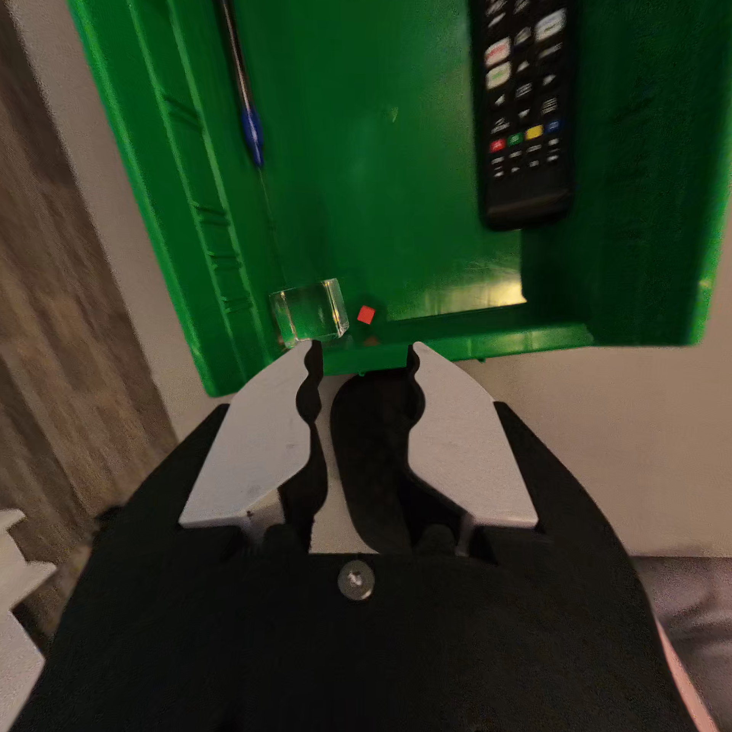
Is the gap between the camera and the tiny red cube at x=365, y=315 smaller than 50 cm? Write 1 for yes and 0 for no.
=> 1
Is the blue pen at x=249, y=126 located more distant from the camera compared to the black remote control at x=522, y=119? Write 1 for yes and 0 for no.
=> 1
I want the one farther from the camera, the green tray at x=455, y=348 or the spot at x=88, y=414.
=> the spot at x=88, y=414
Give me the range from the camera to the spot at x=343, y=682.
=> 4.0 cm
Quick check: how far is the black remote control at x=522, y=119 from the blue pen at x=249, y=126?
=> 15.8 cm
